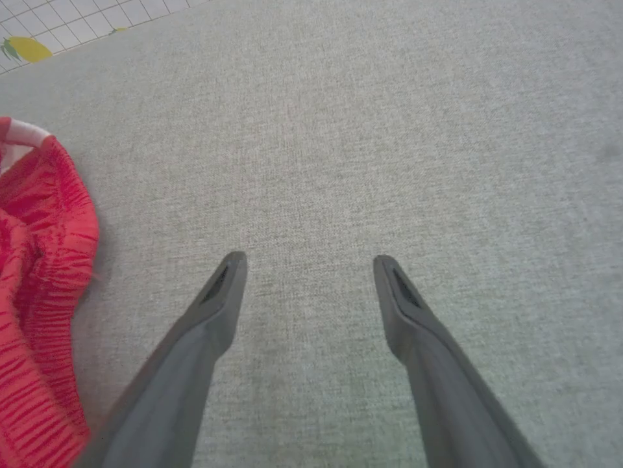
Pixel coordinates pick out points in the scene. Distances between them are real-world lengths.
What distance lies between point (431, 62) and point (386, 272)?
133 millimetres

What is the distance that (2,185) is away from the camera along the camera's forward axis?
167 mm

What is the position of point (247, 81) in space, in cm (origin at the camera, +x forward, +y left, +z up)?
(18.5, 3.7, 8.9)

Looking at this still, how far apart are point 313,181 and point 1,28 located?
2.931 ft

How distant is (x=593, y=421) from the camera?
0.093 m

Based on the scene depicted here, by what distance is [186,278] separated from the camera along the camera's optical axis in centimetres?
13.1

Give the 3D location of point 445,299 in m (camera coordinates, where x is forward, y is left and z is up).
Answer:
(0.113, -0.047, -0.023)

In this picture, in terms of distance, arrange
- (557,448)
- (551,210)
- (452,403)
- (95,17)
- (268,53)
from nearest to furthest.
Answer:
1. (452,403)
2. (557,448)
3. (551,210)
4. (268,53)
5. (95,17)

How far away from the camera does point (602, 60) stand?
0.513 ft

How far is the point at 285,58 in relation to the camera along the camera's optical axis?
0.626 feet

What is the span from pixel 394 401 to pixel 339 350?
0.074 feet

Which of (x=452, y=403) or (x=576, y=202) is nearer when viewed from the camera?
(x=452, y=403)

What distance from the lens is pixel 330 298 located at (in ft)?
0.387

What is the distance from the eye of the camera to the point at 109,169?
0.169 m

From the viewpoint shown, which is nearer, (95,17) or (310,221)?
(310,221)

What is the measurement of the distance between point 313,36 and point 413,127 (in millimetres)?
100

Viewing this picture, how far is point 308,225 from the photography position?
133 millimetres

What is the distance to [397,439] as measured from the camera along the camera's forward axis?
97 millimetres

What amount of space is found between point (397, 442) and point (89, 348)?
121 millimetres

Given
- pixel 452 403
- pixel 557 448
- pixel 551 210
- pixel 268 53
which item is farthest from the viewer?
pixel 268 53

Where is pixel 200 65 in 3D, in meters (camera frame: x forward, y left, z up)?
(0.203, 0.072, 0.109)

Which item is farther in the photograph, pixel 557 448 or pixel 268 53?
pixel 268 53

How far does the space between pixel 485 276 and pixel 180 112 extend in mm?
175
